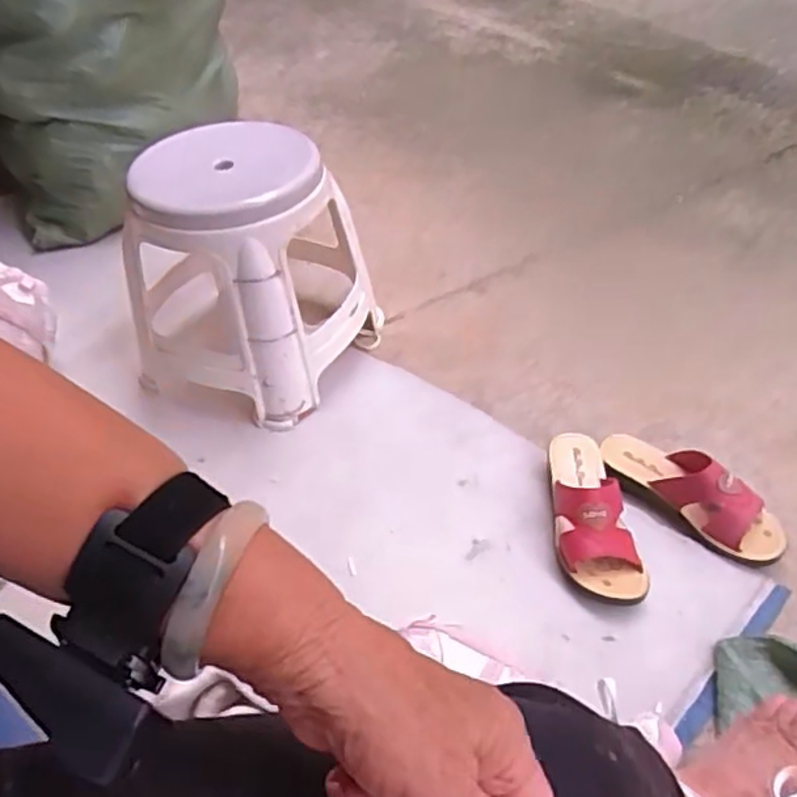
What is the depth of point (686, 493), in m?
0.851
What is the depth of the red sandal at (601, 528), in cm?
86.4
